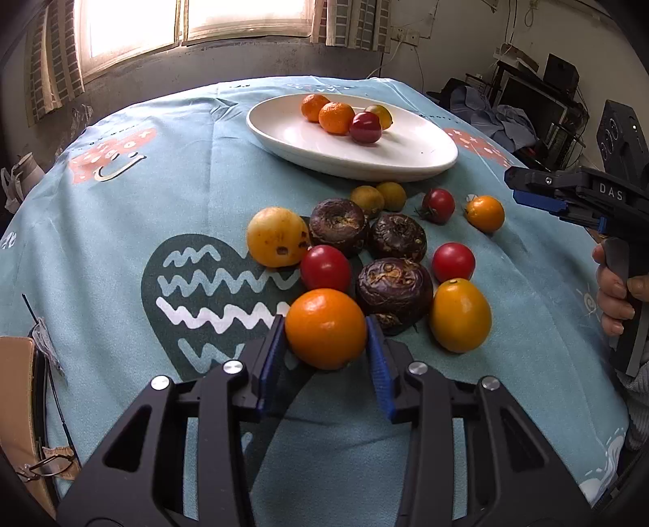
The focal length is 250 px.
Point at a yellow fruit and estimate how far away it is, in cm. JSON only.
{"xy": [276, 235], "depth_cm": 13.7}
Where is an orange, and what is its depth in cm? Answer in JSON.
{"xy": [325, 322], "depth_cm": 10.2}
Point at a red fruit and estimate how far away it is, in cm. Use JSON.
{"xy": [454, 260], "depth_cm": 14.5}
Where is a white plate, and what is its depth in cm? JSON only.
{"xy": [413, 151], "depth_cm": 28.2}
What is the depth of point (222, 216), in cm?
17.7
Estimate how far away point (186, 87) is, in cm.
74.3
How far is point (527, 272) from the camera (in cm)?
17.0
